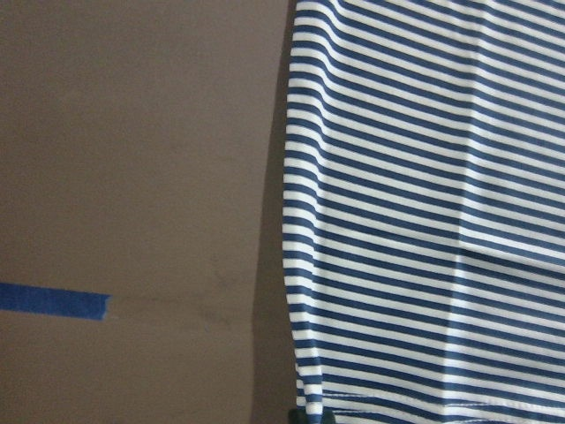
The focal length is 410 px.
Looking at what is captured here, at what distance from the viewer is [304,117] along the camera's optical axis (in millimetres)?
174

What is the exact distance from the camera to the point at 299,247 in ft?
0.56

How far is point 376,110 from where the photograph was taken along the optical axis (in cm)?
18.3

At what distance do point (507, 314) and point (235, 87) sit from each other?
161mm

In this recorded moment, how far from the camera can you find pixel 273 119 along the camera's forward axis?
6.81 inches

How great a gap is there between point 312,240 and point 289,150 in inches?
1.55

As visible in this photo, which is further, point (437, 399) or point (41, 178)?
point (437, 399)

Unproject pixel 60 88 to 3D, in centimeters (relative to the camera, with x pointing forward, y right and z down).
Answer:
(16.2, -8.8, -5.0)

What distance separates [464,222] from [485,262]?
21 millimetres

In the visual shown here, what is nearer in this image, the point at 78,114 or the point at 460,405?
the point at 78,114

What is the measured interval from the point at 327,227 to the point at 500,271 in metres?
0.09

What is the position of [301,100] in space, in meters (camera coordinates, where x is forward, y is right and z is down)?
(0.174, 0.008, -0.048)

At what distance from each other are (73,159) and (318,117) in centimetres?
10.1

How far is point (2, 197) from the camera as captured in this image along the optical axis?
159mm

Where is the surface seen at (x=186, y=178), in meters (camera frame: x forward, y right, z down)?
(0.168, -0.039, -0.015)

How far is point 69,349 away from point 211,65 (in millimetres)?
127

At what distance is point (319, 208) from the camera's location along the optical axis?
17.7 centimetres

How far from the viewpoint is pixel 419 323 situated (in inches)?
7.24

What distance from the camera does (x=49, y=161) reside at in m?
0.16

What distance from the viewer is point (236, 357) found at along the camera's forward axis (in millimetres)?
170

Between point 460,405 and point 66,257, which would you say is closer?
point 66,257
